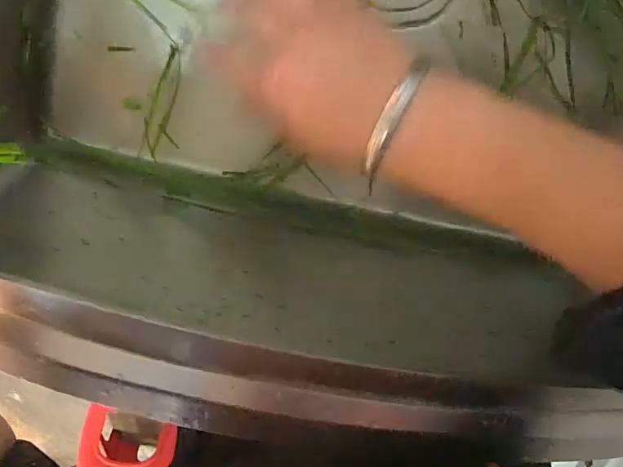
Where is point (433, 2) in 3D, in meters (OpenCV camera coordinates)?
(0.095, -0.166, 0.334)

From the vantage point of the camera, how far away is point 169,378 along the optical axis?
0.823 ft

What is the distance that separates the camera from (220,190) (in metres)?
0.356

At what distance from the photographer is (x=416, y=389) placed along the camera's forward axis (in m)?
0.257

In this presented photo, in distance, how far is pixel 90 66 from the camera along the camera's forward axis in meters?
0.342

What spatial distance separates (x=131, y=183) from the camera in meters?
0.345

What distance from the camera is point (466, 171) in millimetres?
201

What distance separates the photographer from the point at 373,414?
0.264 metres

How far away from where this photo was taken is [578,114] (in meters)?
0.339

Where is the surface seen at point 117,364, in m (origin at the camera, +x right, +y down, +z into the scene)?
(-0.101, 0.072, 0.248)

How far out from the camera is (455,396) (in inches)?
10.26

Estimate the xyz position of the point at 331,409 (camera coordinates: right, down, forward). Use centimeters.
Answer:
(1.3, 9.6, 26.1)
